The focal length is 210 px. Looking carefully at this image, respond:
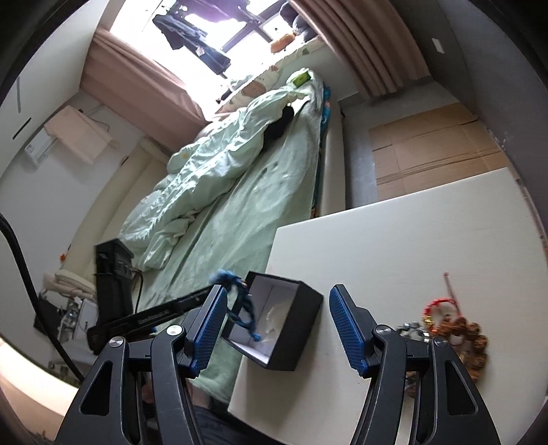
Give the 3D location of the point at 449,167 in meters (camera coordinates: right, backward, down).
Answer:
(0.723, -0.631, -0.285)

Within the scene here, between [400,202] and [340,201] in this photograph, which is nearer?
[400,202]

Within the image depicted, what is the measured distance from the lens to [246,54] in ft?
5.810

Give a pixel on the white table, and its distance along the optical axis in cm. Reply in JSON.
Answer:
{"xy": [411, 246], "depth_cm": 22.4}

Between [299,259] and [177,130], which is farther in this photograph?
[177,130]

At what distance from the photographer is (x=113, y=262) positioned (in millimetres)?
172

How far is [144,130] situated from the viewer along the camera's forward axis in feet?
6.079

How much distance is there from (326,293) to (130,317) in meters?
0.239

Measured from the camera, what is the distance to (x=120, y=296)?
172 mm

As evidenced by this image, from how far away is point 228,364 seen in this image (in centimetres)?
31.5

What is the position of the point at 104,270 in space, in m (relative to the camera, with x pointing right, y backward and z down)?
(-0.179, -0.163, 0.036)

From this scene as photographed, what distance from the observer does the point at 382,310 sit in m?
0.211

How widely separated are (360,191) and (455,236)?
31.17 inches

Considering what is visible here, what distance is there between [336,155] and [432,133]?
55.5 centimetres

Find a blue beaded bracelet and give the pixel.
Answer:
[239, 301]

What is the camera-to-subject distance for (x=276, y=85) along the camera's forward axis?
1378 millimetres

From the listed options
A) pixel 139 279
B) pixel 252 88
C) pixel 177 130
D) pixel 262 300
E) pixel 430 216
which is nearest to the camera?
pixel 430 216

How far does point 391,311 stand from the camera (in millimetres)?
203

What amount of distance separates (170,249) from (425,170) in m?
1.182
